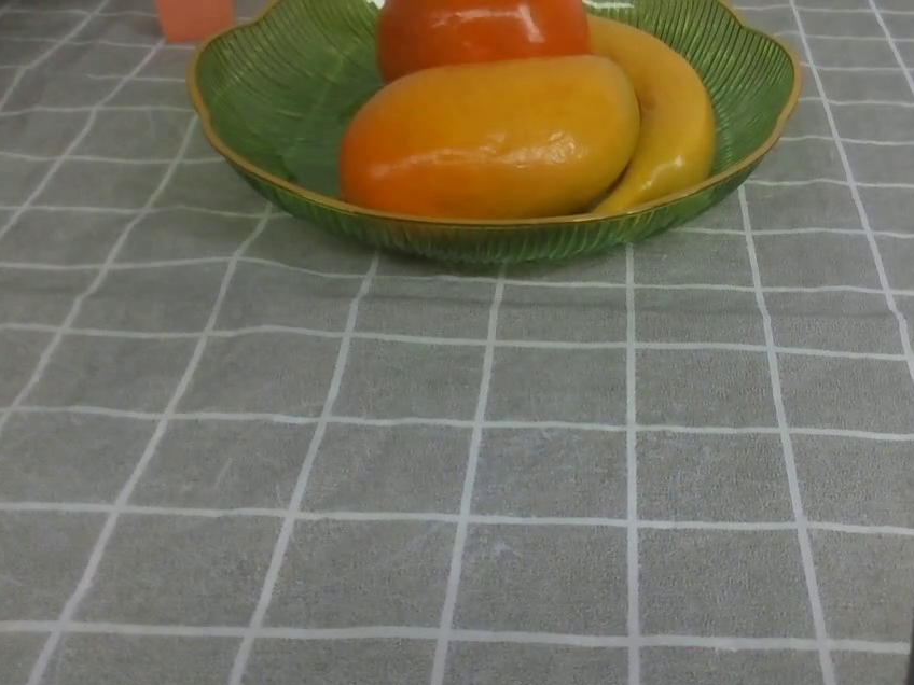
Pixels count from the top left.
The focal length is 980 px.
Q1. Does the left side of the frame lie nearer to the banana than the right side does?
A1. No

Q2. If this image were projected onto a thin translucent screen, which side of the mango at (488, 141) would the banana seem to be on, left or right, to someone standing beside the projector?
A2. Right

